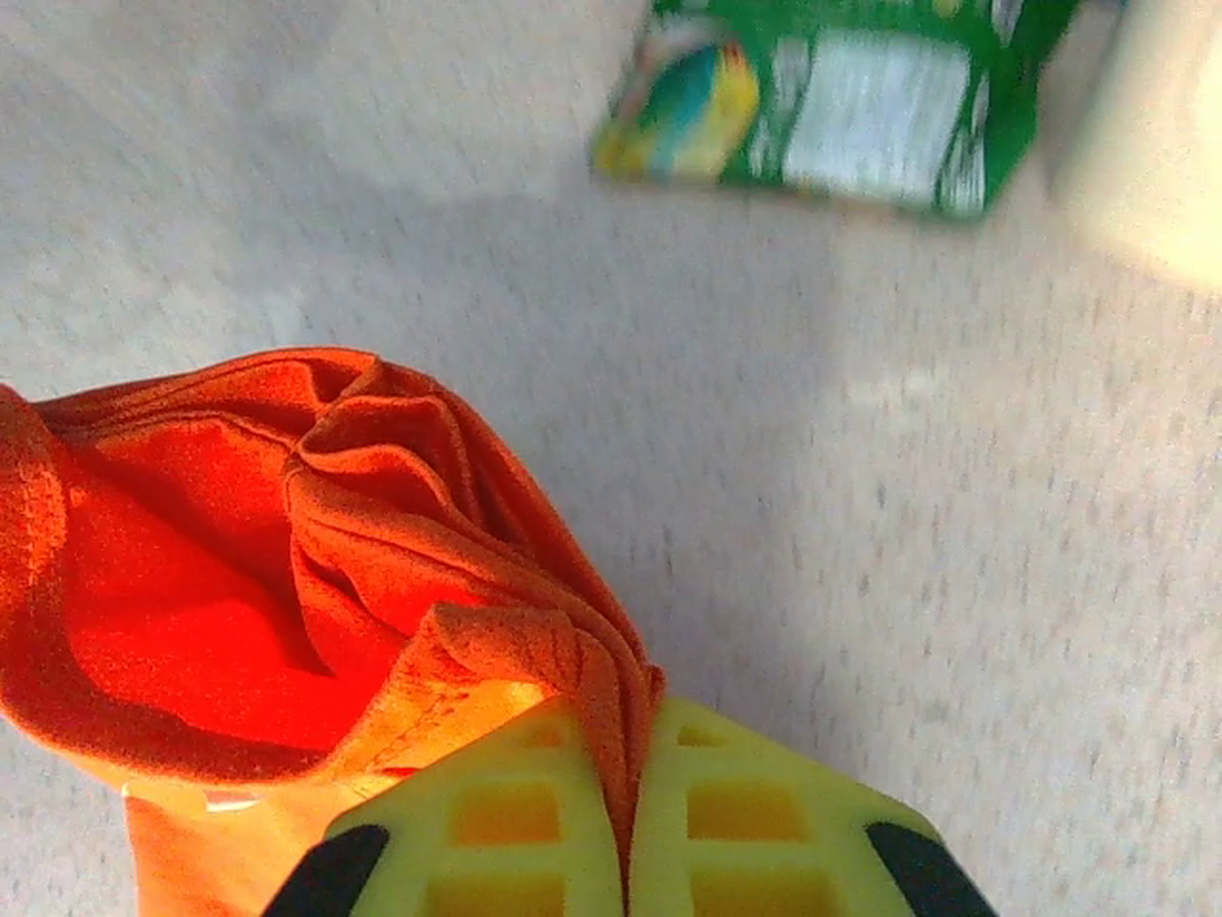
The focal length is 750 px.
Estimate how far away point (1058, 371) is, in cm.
26.1
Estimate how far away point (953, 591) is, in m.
0.252
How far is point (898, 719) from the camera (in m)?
0.247
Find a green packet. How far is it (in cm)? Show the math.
Position in the image: (898, 104)
Opposite edges: (611, 109), (1035, 109)
Apparent span = 1035 - 611 = 424 px
Real span: about 16.3 cm
Depth = focal length * real span / apparent span = 750 * 16.3 / 424 = 28.8 cm
